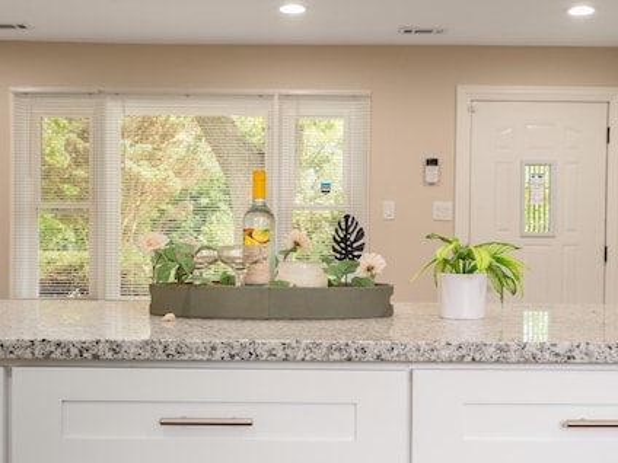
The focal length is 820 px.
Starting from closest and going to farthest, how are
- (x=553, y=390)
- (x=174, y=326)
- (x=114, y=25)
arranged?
(x=553, y=390) < (x=174, y=326) < (x=114, y=25)

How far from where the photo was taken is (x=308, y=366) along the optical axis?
1.26m

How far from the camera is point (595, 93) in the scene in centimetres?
540

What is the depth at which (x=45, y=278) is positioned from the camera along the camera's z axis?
561cm

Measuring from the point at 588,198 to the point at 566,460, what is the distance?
449 centimetres

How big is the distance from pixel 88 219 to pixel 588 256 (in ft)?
11.2

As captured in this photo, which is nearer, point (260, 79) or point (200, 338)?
point (200, 338)

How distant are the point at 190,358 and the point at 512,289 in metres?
0.67

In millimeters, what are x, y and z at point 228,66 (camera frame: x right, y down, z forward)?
(-537, -1101, 5507)

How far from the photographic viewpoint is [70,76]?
555cm

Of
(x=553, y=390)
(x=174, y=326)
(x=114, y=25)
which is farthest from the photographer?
(x=114, y=25)

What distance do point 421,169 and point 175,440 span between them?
14.3ft

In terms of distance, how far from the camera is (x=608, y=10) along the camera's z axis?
4.55 metres

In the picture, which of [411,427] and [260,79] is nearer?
[411,427]

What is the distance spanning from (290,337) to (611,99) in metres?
4.69

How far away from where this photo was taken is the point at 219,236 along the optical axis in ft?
18.3

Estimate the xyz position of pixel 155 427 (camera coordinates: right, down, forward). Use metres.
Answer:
(-0.24, 0.30, 1.26)

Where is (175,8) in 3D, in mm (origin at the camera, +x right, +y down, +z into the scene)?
(-753, -1264, 4699)

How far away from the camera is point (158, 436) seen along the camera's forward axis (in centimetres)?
126

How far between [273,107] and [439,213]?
1322mm

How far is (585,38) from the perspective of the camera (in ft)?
17.0

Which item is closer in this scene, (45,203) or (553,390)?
(553,390)

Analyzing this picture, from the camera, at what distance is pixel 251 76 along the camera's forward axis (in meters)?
5.50
